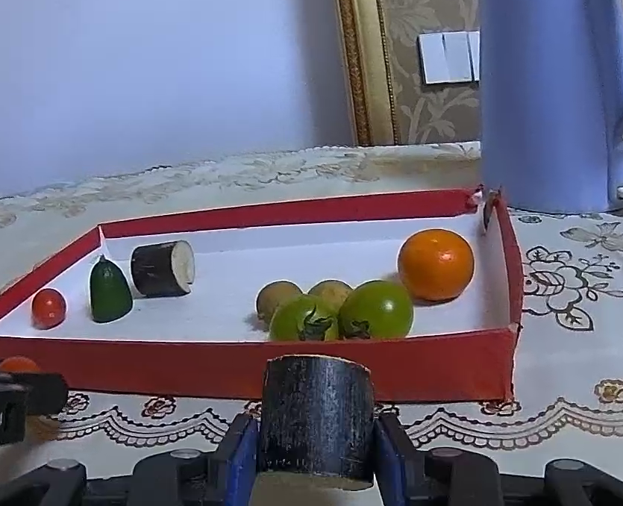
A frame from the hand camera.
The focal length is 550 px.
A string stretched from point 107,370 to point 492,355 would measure 18.3 centimeters.
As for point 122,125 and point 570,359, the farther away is point 122,125.
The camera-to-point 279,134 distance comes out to 107.0 centimeters.
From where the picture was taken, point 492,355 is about 21.5 centimeters away.
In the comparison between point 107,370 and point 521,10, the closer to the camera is point 107,370.
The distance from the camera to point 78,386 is 27.7 centimeters.
